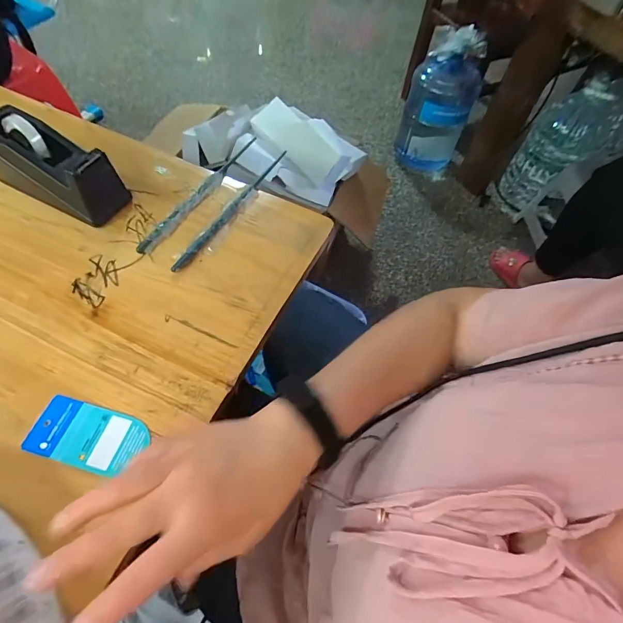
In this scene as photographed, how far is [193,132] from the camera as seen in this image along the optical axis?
1.02m

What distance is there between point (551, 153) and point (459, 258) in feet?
1.70

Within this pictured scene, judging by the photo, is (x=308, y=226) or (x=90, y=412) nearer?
(x=90, y=412)

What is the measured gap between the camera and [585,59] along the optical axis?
1256 millimetres

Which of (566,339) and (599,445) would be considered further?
(566,339)

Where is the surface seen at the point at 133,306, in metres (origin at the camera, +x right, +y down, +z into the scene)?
(-0.175, -0.005, 0.375)

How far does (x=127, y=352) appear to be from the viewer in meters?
0.35

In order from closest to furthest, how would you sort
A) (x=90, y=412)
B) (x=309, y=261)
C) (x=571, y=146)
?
(x=90, y=412)
(x=309, y=261)
(x=571, y=146)

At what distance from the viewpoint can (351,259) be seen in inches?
54.00

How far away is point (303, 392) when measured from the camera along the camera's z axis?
0.29 metres

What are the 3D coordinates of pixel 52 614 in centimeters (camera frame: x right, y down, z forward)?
(-16.5, 19.2, 24.3)

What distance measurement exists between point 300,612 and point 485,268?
1.29m

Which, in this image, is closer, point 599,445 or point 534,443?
point 599,445

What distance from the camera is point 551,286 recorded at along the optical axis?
310 millimetres

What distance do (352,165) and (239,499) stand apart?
94.5cm

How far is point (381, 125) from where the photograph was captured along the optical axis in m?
1.89

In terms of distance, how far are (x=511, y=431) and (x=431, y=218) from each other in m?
1.43

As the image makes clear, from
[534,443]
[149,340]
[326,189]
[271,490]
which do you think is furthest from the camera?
[326,189]

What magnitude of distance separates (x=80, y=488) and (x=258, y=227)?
29.9 centimetres

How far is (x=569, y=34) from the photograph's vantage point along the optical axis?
116.0 cm

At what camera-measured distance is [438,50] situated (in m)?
1.41

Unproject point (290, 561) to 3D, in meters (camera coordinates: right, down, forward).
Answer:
(-0.022, 0.260, 0.397)

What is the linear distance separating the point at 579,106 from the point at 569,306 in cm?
143.7
